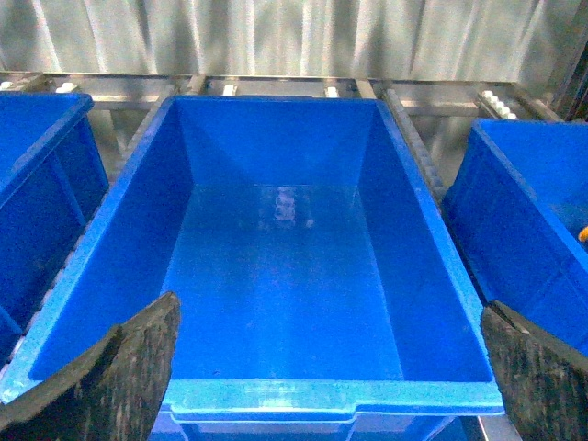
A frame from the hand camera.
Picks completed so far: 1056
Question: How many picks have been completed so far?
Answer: 1056 picks

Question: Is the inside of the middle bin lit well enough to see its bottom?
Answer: Yes, the inside of the middle bin is lit well enough to see its bottom.

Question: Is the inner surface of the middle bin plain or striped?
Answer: Plain

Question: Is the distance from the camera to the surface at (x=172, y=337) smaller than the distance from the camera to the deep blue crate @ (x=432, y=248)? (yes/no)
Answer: Yes

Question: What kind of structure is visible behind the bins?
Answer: There is a metal frame with horizontal rails and upright posts behind the bins.

